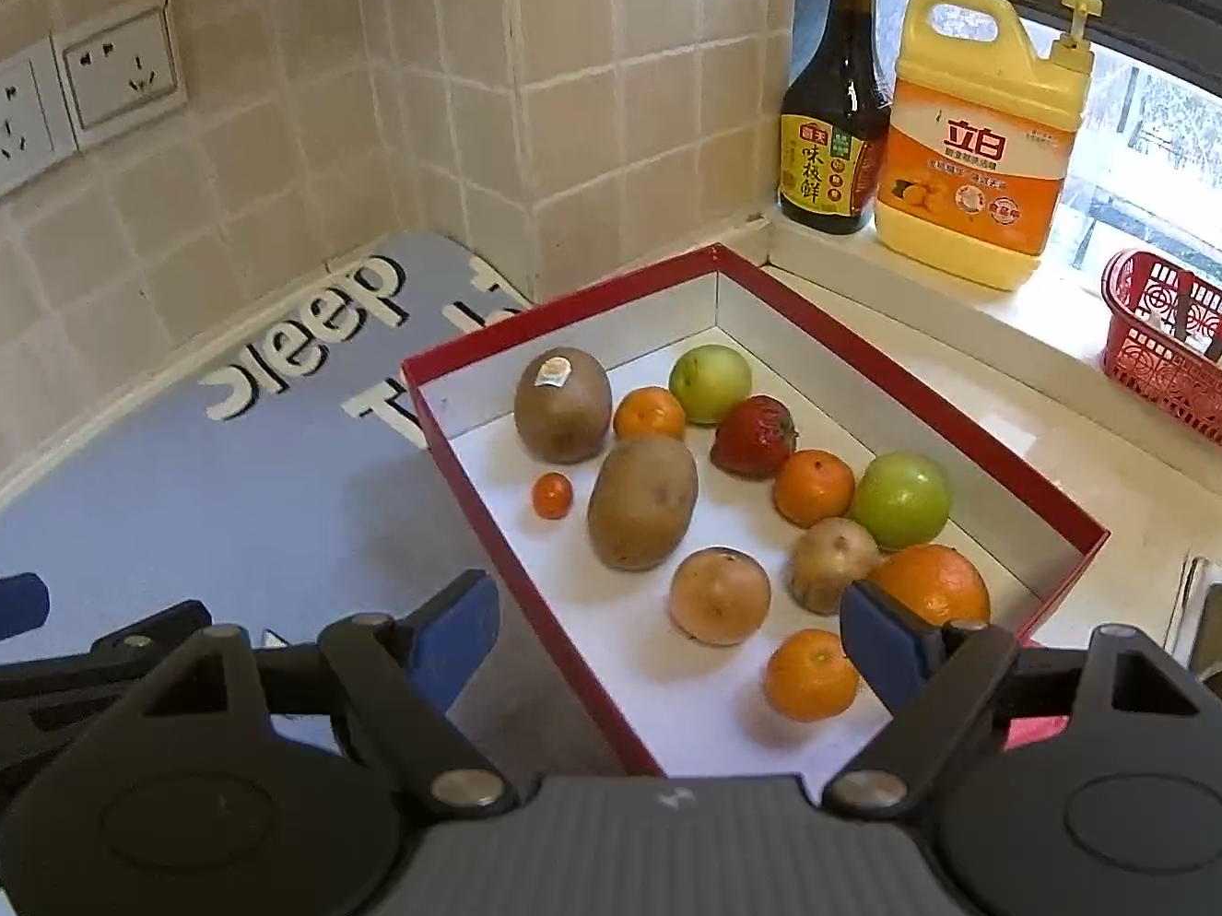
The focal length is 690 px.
Leave the leftmost of the two items and take the other. Which one gets taken, the green apple at x=901, y=499 or the kiwi at x=564, y=394? Answer: the green apple
Which sits closer to the frame's right border: the kiwi at x=564, y=394 or the strawberry at x=753, y=436? Answer: the strawberry
